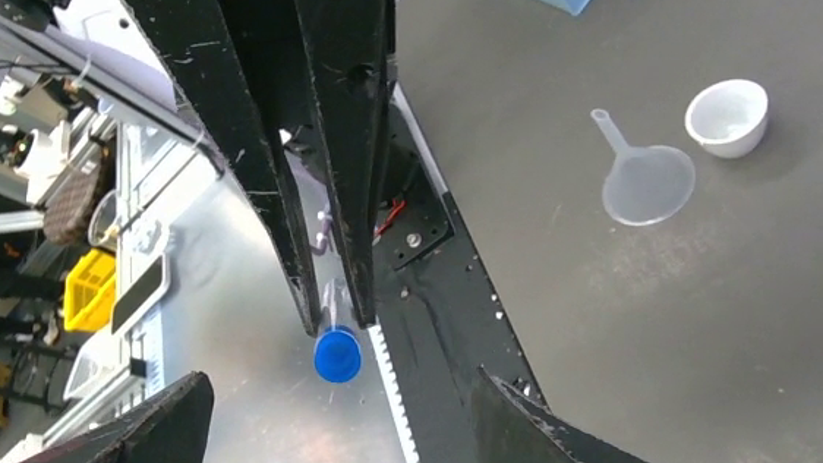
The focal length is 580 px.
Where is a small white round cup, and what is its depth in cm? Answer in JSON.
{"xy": [727, 117], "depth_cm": 37.1}
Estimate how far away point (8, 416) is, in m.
3.411
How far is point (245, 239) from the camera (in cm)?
76.1
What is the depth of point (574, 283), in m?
0.437
